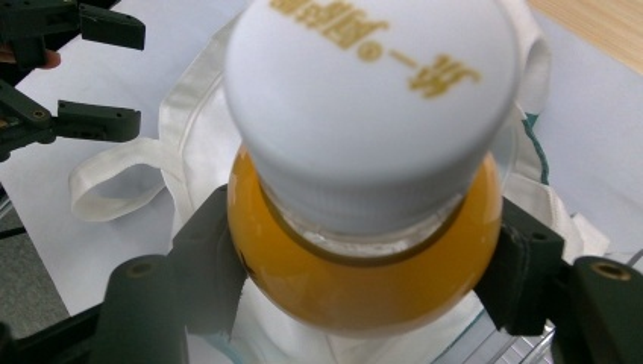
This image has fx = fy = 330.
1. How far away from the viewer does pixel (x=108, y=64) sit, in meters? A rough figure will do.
0.37 m
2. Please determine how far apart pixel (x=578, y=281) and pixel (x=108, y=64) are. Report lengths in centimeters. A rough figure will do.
45 cm
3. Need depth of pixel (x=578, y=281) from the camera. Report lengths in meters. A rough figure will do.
0.06 m
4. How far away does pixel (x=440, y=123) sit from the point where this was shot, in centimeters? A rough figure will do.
4 cm
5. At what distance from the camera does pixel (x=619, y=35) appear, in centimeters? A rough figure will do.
30 cm
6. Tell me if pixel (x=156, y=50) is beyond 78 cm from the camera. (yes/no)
No
